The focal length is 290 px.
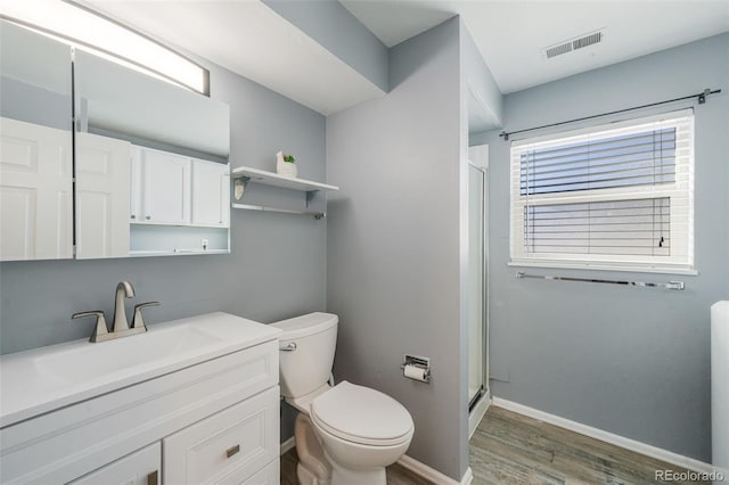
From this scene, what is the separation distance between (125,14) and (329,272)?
1603 mm

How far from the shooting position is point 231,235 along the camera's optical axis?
5.10ft

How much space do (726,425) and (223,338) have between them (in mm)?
2017

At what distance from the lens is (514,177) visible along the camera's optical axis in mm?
2232

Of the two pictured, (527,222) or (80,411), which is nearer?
(80,411)

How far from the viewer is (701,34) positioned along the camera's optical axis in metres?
1.58

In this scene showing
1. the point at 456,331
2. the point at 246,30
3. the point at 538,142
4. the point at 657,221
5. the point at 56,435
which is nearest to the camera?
the point at 56,435

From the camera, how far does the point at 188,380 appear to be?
95cm

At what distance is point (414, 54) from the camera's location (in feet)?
5.39

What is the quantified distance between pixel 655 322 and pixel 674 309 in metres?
0.12

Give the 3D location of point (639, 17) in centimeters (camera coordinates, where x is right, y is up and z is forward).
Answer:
(140, 114, 148)

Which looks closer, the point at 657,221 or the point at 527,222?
the point at 657,221

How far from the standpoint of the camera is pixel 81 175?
105 cm

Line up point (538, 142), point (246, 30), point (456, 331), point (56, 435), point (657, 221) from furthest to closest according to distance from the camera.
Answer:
1. point (538, 142)
2. point (657, 221)
3. point (456, 331)
4. point (246, 30)
5. point (56, 435)

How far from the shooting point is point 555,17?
1.49 m

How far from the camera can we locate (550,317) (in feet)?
6.76

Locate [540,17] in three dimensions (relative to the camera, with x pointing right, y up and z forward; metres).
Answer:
(0.90, 1.15, 1.49)

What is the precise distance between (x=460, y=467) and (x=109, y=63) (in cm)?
239

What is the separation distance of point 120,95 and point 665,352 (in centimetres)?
306

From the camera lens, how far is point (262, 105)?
1687mm

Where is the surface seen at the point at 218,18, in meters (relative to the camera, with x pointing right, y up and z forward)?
(-0.59, 0.91, 1.18)

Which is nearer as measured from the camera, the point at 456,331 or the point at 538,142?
the point at 456,331

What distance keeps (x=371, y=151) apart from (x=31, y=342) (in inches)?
67.6
